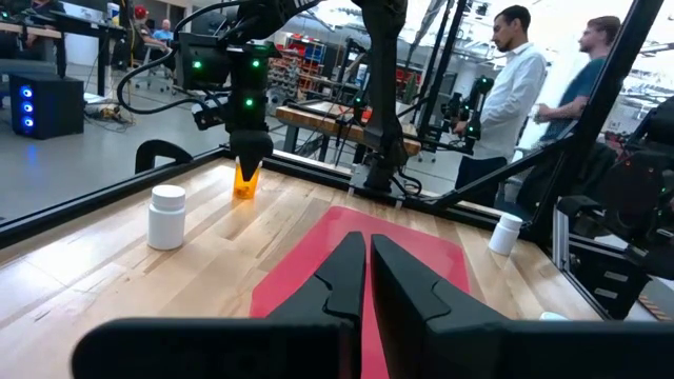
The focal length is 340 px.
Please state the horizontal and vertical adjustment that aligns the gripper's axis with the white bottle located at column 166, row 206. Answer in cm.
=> Move 21.0 cm to the left and 9.3 cm down.
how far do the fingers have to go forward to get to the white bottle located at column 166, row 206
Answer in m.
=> About 0.265 m along the axis.
